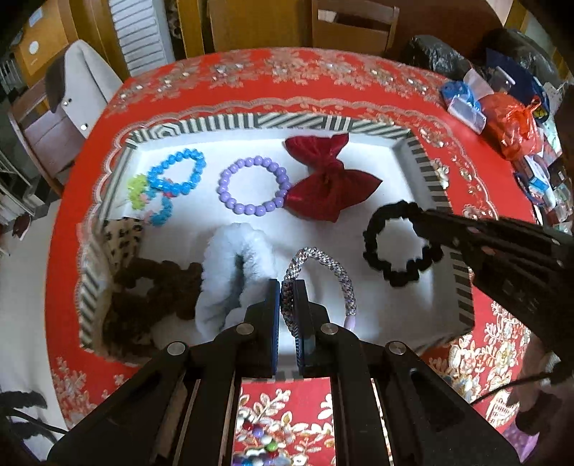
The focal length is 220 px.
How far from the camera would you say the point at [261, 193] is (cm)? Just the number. 20.1
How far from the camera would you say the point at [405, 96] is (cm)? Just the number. 31.8
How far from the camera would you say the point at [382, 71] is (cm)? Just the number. 35.7
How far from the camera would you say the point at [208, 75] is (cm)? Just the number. 30.0
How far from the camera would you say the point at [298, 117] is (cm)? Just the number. 20.3
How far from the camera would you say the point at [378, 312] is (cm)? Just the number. 16.4
